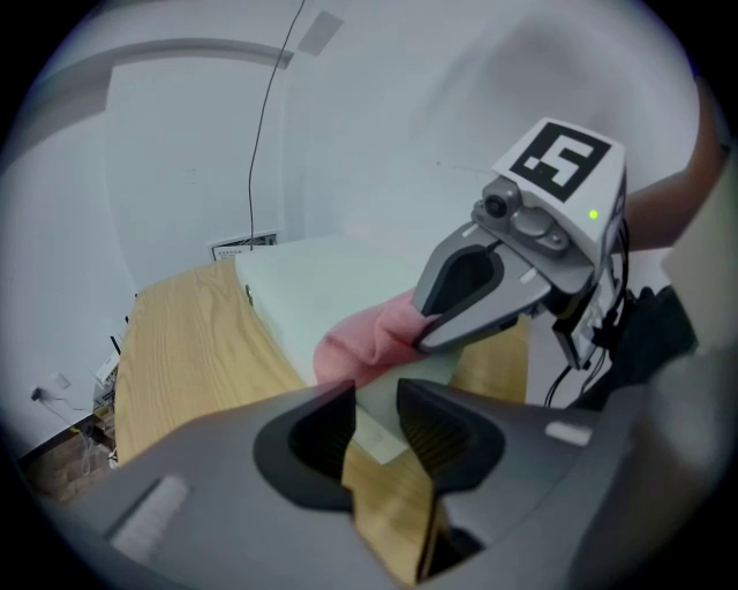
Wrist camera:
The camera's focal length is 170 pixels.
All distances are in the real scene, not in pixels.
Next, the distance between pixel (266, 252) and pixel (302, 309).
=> about 6.2 inches
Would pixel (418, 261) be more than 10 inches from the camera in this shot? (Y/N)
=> Y
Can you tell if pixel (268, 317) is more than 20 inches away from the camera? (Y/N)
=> N
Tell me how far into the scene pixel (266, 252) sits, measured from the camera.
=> about 9.9 inches
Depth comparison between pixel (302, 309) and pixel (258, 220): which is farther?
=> pixel (258, 220)
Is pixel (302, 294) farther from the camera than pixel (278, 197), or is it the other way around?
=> pixel (278, 197)
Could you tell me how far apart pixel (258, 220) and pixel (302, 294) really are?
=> about 27.0 inches
